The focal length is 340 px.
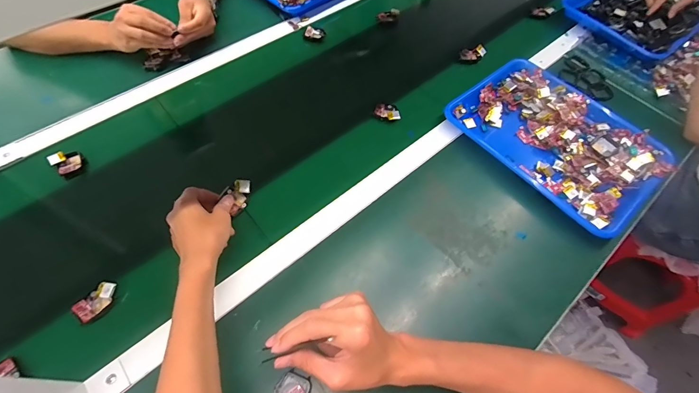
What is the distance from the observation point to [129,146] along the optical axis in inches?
24.44

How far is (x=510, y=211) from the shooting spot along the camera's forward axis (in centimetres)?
53.0

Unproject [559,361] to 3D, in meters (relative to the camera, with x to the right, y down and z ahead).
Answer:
(0.241, 0.188, 0.384)

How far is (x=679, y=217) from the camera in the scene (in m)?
0.74

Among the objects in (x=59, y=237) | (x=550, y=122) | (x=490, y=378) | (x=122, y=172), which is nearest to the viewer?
(x=490, y=378)

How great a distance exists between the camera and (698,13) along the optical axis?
0.78 meters

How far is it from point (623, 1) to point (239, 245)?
38.72 inches

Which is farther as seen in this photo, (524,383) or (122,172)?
(122,172)

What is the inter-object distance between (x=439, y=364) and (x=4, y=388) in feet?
1.32

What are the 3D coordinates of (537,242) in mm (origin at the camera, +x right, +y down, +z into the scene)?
(284, 69, 504)

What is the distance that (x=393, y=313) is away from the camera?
453mm

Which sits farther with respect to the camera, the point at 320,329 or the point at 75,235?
the point at 75,235

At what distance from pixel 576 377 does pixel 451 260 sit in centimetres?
19.0

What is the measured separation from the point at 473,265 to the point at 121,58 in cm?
77.8

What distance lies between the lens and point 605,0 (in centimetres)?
77.3

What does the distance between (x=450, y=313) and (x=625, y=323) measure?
3.198 ft

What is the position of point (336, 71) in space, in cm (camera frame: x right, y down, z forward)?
(-5.9, -62.8, 170.9)

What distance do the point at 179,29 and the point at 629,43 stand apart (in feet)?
2.99

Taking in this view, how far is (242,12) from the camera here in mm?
820

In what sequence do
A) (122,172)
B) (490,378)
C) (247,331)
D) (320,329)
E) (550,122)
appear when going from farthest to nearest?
(122,172) > (550,122) > (247,331) > (490,378) > (320,329)

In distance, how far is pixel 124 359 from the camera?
1.402 ft

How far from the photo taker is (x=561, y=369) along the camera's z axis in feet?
1.24
